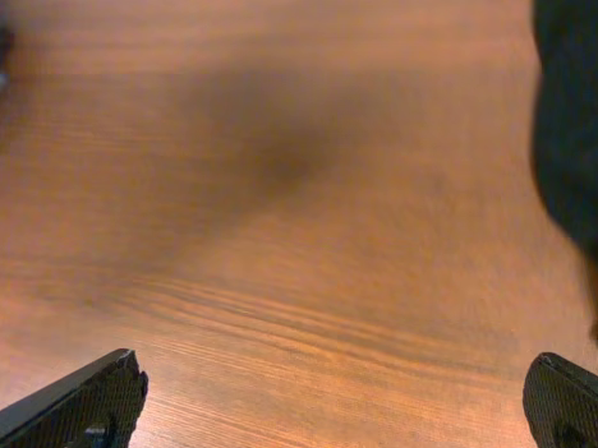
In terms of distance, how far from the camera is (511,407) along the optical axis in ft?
0.922

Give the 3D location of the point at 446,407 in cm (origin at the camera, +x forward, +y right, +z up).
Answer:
(29.6, 10.8, -13.5)

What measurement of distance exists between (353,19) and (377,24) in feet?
0.094

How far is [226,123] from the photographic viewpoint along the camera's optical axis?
0.444 m

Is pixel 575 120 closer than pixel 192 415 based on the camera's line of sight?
Yes

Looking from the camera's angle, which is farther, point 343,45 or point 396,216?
point 343,45

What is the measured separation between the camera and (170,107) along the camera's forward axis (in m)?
0.478

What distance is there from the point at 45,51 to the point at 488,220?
60.8 cm

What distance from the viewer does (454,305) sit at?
0.314 m

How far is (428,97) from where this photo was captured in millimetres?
374

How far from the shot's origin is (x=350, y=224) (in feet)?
1.192

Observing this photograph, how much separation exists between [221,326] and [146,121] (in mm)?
255

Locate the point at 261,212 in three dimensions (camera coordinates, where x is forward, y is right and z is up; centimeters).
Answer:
(39.8, -3.5, 1.1)

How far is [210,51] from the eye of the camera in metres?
0.485

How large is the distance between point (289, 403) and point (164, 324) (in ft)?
0.465

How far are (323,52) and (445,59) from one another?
0.125 meters

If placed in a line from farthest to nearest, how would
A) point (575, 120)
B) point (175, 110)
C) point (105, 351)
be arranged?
point (175, 110)
point (105, 351)
point (575, 120)

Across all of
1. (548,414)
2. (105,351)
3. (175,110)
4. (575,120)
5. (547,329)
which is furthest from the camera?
(175,110)

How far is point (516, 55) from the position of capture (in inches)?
14.04

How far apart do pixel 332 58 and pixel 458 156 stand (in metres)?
0.170

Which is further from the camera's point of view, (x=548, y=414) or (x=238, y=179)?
(x=238, y=179)

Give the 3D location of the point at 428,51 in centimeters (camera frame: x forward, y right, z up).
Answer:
(38.8, 12.5, 16.7)

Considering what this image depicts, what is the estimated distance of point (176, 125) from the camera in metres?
0.466
